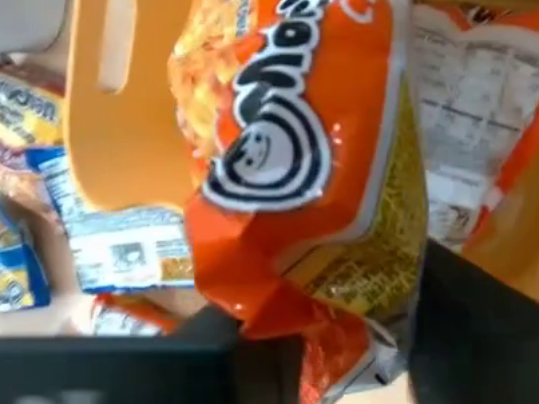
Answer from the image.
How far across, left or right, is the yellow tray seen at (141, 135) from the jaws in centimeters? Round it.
Left by 9 centimeters
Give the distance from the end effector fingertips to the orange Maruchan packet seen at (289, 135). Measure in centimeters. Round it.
6 centimeters
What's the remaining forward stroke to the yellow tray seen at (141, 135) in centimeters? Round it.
11 centimeters
